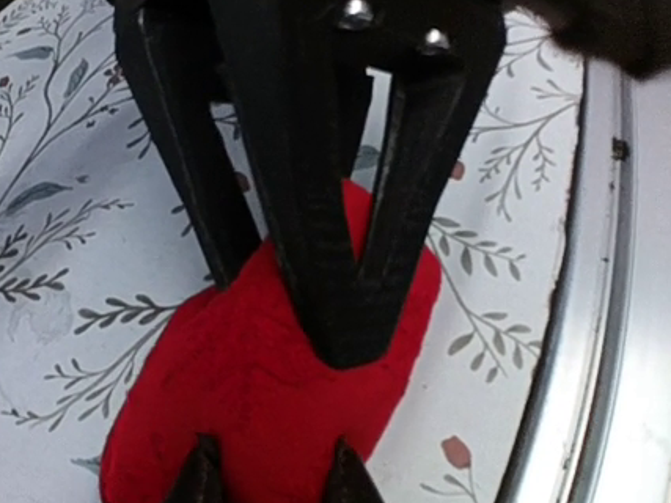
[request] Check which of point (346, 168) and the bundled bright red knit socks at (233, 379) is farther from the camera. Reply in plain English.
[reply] Point (346, 168), I'd say.
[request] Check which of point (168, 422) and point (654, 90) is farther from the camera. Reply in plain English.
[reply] Point (654, 90), I'd say.
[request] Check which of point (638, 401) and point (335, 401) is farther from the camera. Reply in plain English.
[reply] Point (638, 401), I'd say.
